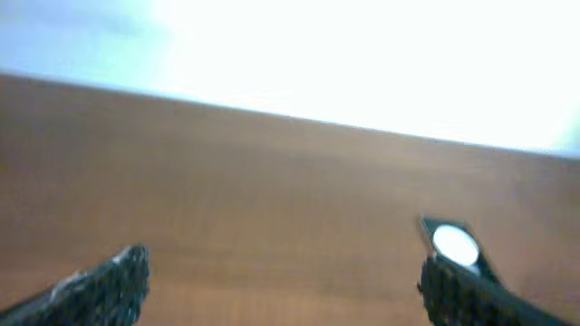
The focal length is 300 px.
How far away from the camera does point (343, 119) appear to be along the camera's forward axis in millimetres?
661

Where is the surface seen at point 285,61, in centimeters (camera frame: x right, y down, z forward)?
(-1.1, -20.5, 58.8)

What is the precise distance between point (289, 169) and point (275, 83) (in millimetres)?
218

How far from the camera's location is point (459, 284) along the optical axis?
0.262 feet

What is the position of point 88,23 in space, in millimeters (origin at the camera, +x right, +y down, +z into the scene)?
(-379, -262, 546)

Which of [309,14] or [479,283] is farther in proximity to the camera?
[309,14]

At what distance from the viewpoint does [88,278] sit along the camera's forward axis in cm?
7.3

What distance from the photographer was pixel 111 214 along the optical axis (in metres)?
0.36

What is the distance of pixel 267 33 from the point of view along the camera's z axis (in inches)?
22.01

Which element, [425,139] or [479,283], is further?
[425,139]

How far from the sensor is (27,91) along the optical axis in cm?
55.6

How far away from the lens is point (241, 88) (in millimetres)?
619

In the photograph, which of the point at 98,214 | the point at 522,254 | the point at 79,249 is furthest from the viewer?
the point at 522,254

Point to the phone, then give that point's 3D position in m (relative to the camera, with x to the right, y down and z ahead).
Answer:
[453, 244], at (0.225, 0.113, 0.403)

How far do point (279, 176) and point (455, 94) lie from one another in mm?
439

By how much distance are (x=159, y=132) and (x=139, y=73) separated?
6.83 inches

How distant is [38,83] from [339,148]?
62.0 centimetres

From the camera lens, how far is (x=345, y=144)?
0.60 metres
